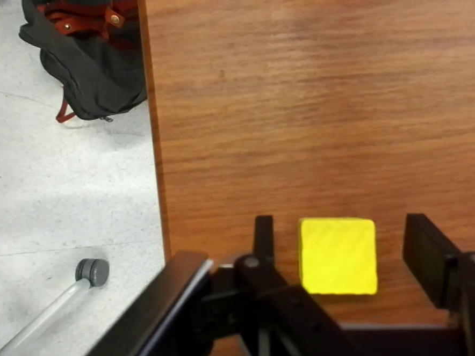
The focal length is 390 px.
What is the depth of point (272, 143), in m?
0.193
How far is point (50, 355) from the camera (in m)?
0.956
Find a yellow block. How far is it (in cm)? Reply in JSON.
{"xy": [336, 247], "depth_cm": 15.9}
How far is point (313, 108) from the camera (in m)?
0.193
